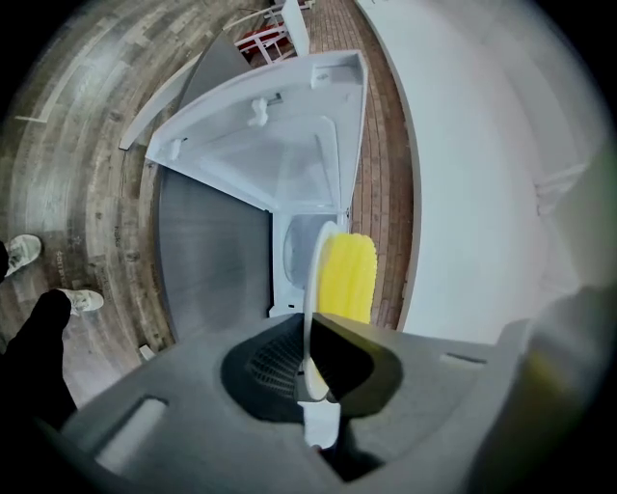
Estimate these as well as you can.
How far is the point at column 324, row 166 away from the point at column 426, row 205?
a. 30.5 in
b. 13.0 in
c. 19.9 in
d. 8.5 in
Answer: a. 30.5 in
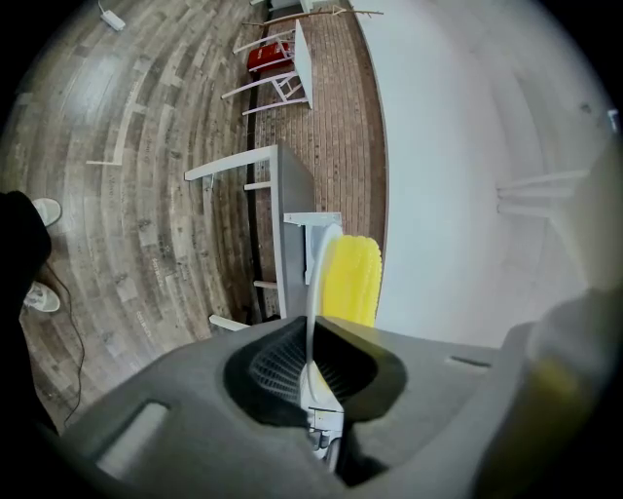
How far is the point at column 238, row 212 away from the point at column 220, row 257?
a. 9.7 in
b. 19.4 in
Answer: b. 19.4 in
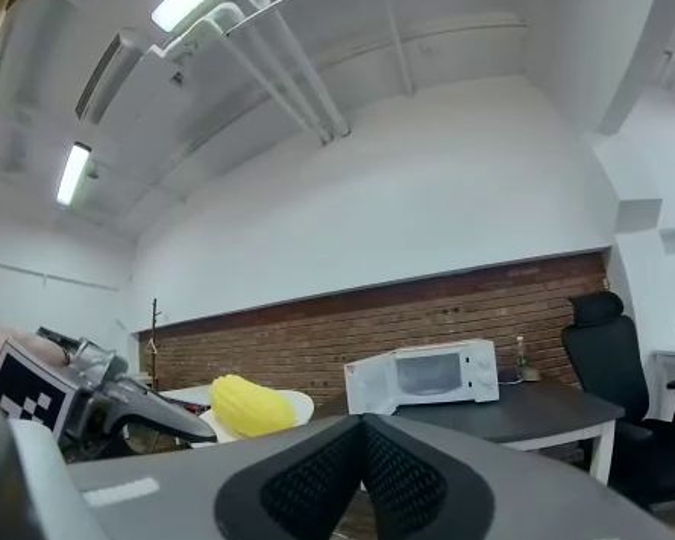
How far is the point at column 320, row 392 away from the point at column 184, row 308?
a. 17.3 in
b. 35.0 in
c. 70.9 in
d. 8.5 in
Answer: c. 70.9 in
